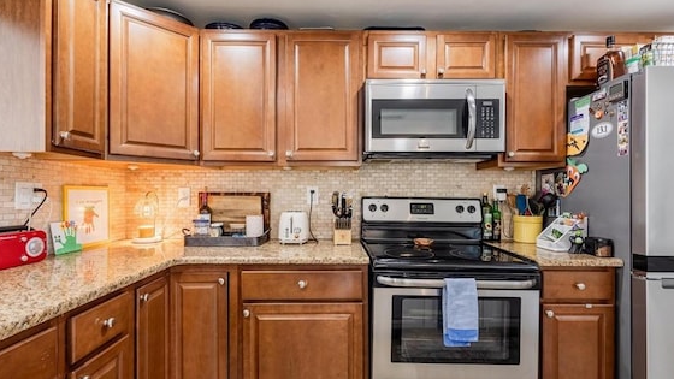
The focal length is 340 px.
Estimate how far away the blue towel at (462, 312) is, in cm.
155.1
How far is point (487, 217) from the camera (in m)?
2.301
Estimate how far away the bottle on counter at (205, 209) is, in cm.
222.9
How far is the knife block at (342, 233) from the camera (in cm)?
204.3
